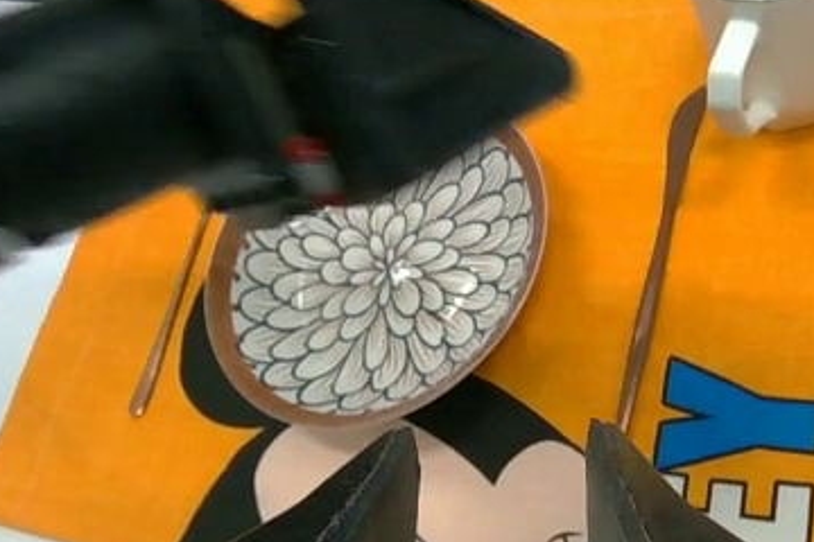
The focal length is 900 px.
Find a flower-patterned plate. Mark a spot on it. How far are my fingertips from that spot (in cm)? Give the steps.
Where the fingertips would meet: pixel (499, 449), depth: about 14.9 cm
Flower-patterned plate: pixel (349, 315), depth: about 50.1 cm
Ahead = object depth - fingertip depth = 50.1 - 14.9 = 35.2 cm
Right of the fingertips: about -9.6 cm
Down from the fingertips: about -3.0 cm
Straight-line distance = sqrt(ahead^2 + right^2 + down^2) = sqrt(35.2^2 + (-9.6)^2 + (-3.0)^2) = 36.6 cm
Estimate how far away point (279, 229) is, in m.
0.53
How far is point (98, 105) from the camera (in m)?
0.21
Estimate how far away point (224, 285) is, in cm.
51.0
